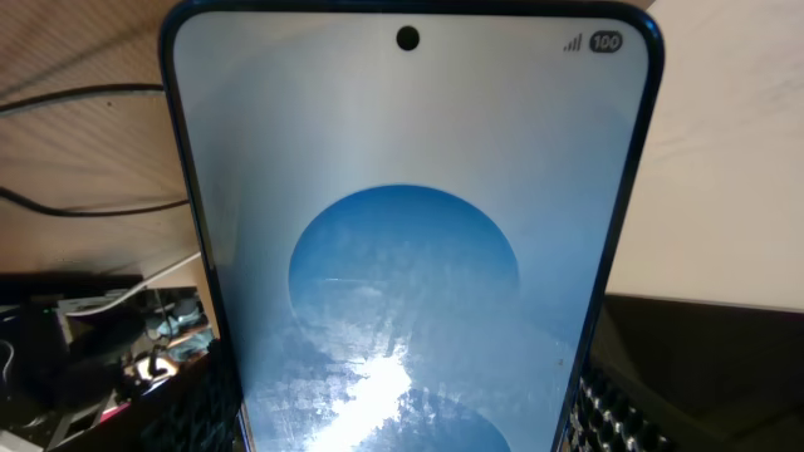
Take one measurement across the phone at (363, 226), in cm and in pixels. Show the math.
Physical span: about 7.6 cm
Edge pixels: (197, 226), (619, 226)
Apparent span = 619 - 197 = 422 px
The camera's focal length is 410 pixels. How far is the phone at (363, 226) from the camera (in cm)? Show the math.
Distance from the camera = focal length * physical span / apparent span = 410 * 7.6 / 422 = 7.4 cm
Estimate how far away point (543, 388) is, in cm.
8.8
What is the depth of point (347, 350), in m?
0.086
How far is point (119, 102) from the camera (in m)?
0.230
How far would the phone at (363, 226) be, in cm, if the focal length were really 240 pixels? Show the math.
Distance from the camera = focal length * physical span / apparent span = 240 * 7.6 / 422 = 4.3 cm
